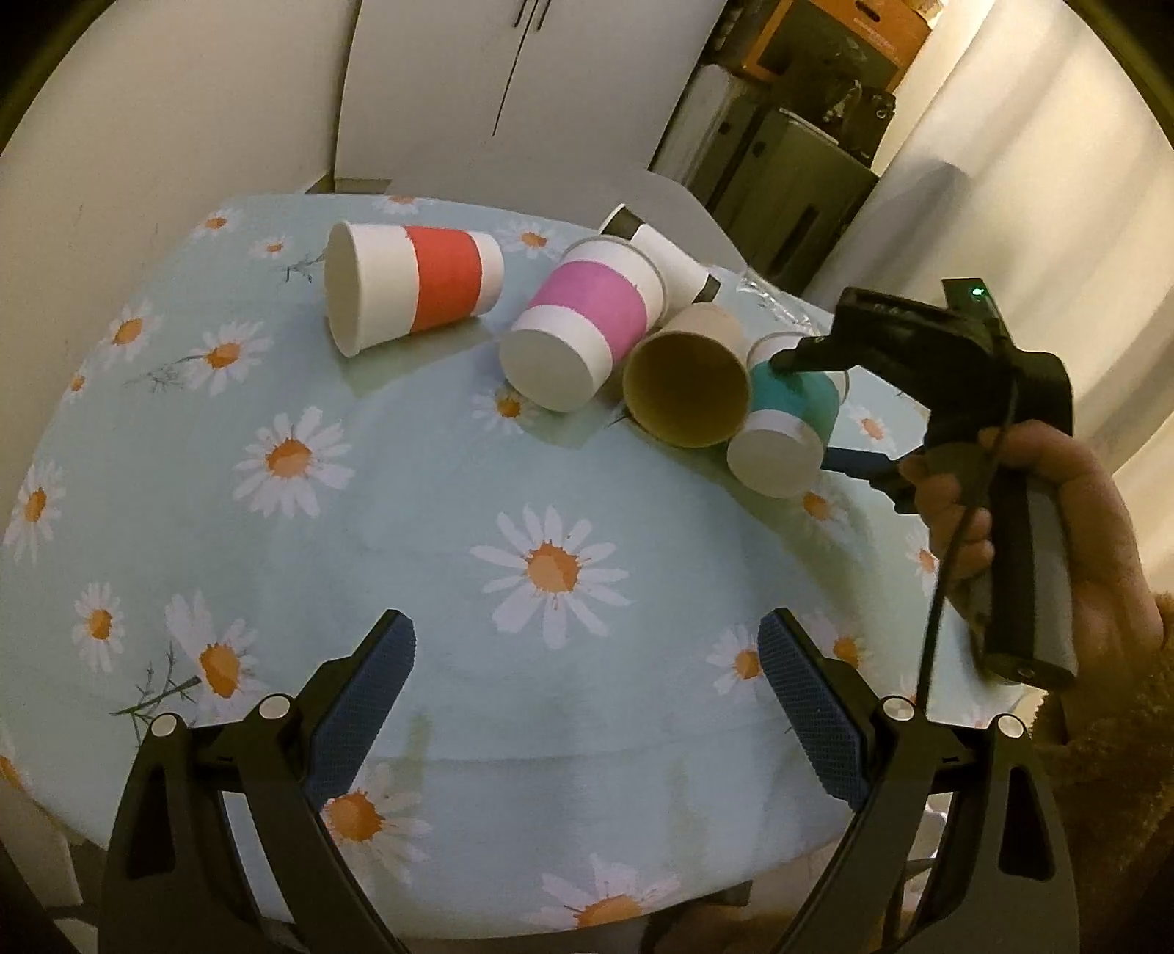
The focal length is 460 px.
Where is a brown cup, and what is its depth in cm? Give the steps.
Position in the image: (690, 386)
Opposite edges: (622, 379), (748, 373)
Apparent span = √((748 − 622)² + (379 − 373)²) = 126 px
True span ≈ 6.9 cm
Depth = focal length × true span / apparent span = 460 × 6.9 / 126 = 25.2 cm
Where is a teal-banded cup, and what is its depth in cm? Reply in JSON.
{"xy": [789, 419], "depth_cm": 22.4}
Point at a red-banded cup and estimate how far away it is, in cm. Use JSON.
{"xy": [412, 287], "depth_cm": 19.6}
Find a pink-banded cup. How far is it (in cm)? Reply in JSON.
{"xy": [584, 323], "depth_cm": 20.6}
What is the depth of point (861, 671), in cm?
21.4
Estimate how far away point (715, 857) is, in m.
0.140
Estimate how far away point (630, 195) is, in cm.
59.9
